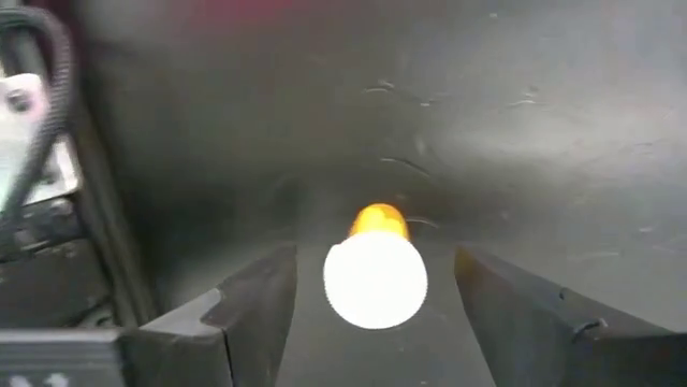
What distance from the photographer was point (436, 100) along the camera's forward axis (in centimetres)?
14.0

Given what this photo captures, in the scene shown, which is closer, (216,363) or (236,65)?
(216,363)

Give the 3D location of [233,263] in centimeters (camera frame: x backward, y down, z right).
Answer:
(-16.3, 3.1, -5.3)

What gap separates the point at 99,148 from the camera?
0.15 metres

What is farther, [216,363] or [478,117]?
[478,117]

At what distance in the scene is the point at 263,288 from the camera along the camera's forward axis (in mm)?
74

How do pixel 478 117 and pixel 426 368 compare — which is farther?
pixel 426 368

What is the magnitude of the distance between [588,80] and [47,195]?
0.22 meters

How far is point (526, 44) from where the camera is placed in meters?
0.13

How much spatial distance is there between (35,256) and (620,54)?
232 mm

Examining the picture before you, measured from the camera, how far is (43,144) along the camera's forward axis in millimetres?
129

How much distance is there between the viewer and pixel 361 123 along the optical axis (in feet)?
0.47

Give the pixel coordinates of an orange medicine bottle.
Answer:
(376, 219)

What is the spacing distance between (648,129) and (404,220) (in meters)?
0.10

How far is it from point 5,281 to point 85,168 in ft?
0.17

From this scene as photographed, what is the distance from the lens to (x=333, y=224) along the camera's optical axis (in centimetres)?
15.4

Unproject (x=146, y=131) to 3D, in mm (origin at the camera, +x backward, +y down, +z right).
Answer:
(-157, -30, -91)

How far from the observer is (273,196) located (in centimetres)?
15.5
